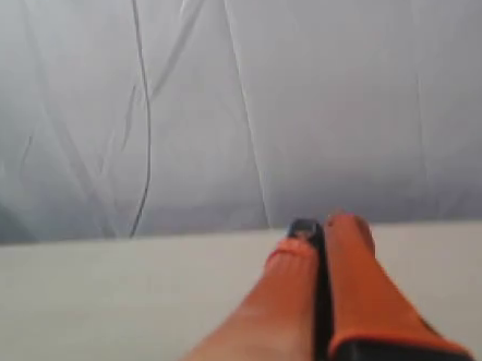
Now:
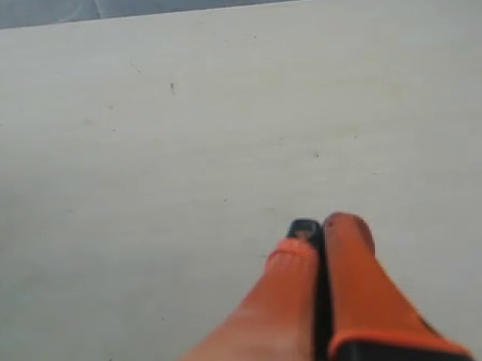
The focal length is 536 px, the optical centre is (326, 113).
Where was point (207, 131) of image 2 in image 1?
out of view
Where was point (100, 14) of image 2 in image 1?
[269, 225]
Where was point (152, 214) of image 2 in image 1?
out of view
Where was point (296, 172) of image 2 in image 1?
out of view
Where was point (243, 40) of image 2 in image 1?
[397, 269]
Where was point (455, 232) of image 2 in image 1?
out of view
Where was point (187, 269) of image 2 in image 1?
out of view
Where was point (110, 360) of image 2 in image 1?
out of view
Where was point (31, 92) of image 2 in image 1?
[210, 309]
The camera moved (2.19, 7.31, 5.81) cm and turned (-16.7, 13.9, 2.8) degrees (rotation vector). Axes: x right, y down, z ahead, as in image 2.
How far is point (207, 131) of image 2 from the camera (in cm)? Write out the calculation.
Same point in image 1: out of view, so can't triangulate
Estimated depth: about 46.2 cm
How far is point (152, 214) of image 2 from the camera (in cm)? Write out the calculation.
Same point in image 1: out of view, so can't triangulate
Estimated depth: about 38.5 cm
